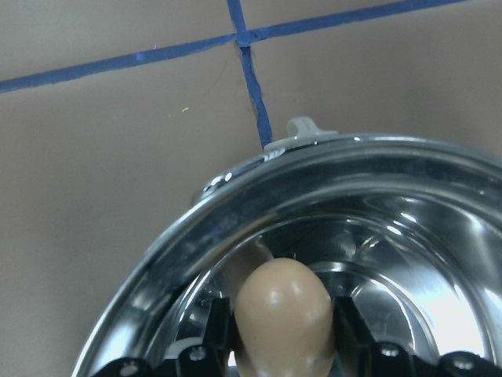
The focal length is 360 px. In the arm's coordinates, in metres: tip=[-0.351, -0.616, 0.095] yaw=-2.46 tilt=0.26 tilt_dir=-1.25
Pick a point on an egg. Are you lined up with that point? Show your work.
Egg: at (283, 310)
Spot straight below the gripper: (281, 320)
Gap right in the picture ≈ -0.004 m
Gap up in the picture ≈ 0.010 m
Picture right, in the arm's axes = (cos(yaw), sin(yaw)) = (cos(-2.46), sin(-2.46)) = (-0.777, -0.630)
Picture up, in the arm's axes = (-sin(yaw), cos(yaw)) = (0.630, -0.777)
Move = gap right × picture right + gap up × picture up = -0.004 × (-0.777, -0.630) + 0.010 × (0.630, -0.777) = (0.009, -0.005) m
New position = tip + move = (-0.351, -0.616) + (0.009, -0.005) = (-0.342, -0.621) m
Length of the move = √(0.009² + (-0.005)²) = 0.010 m
Lined up (within 0.02 m)? 0.010 < 0.02, so yes
